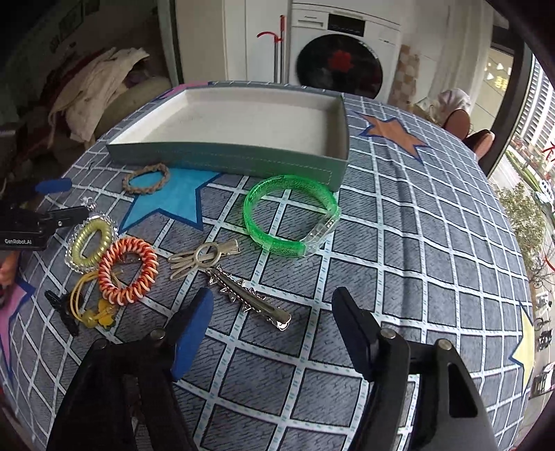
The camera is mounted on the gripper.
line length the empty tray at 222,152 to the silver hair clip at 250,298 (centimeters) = 12.8
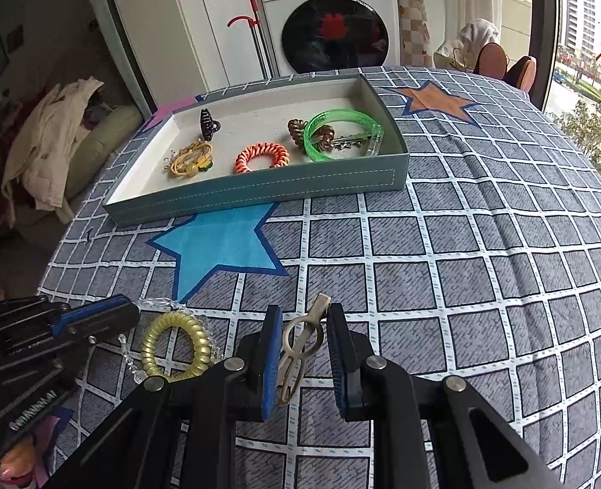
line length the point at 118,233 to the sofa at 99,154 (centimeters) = 80.0
